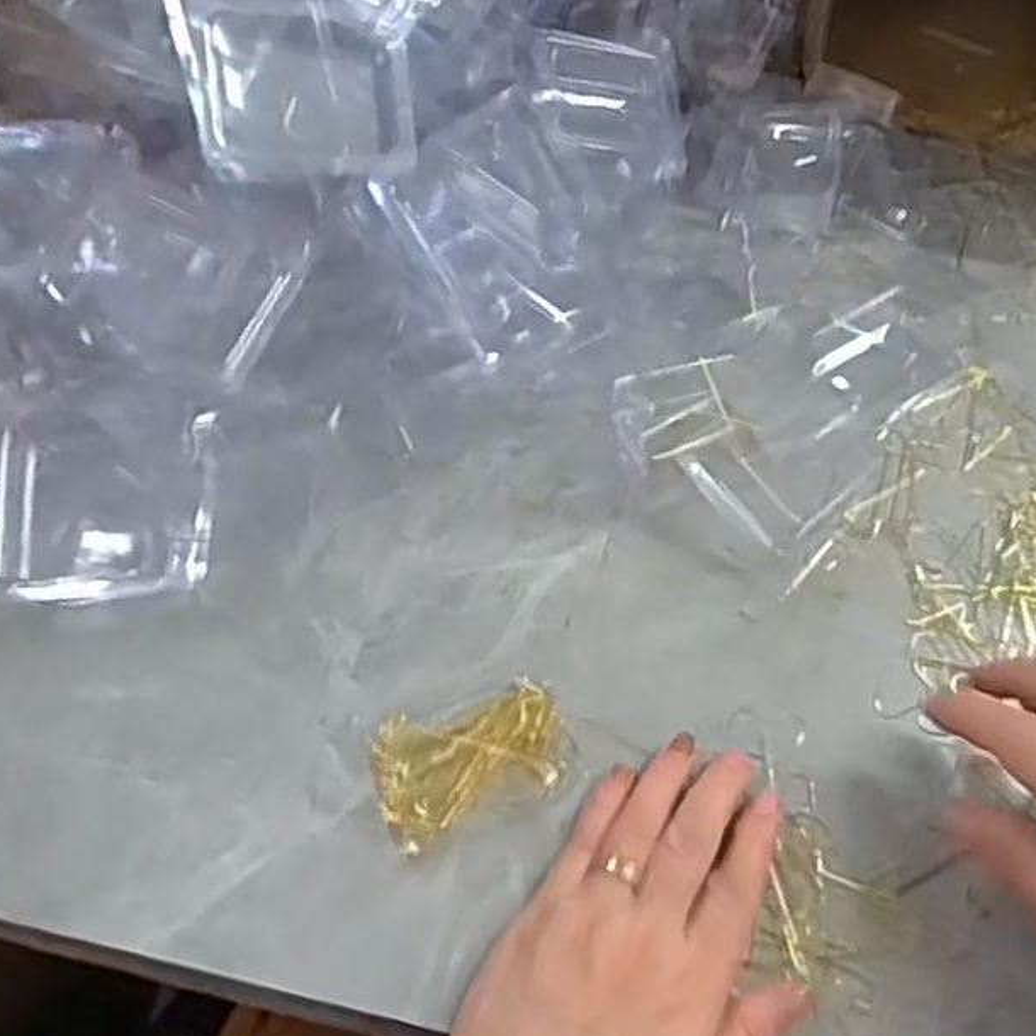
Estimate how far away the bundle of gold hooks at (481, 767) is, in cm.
39.7
